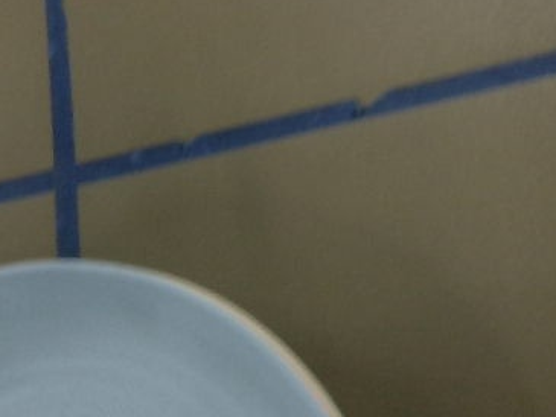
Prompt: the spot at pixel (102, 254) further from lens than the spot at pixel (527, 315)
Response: Yes.

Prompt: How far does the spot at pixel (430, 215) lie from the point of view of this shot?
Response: Around 260 mm.

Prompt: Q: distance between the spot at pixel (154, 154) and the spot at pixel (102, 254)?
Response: Around 45 mm.

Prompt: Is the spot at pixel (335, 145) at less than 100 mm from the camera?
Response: No.

